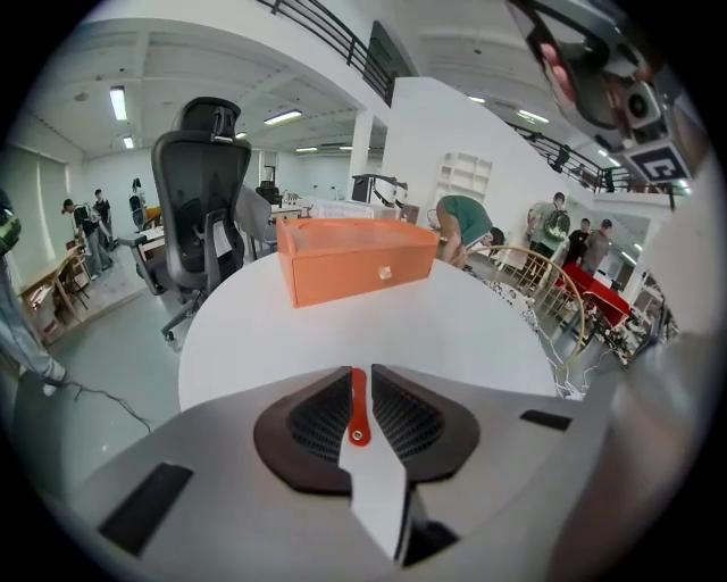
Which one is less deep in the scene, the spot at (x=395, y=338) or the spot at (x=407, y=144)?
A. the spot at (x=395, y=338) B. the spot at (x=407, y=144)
A

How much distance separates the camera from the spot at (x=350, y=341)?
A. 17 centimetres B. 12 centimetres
A

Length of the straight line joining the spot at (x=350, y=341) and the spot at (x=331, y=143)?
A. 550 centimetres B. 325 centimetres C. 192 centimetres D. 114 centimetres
A

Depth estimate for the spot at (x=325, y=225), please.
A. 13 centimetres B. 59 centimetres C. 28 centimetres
C

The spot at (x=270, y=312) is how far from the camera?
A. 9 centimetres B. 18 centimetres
B

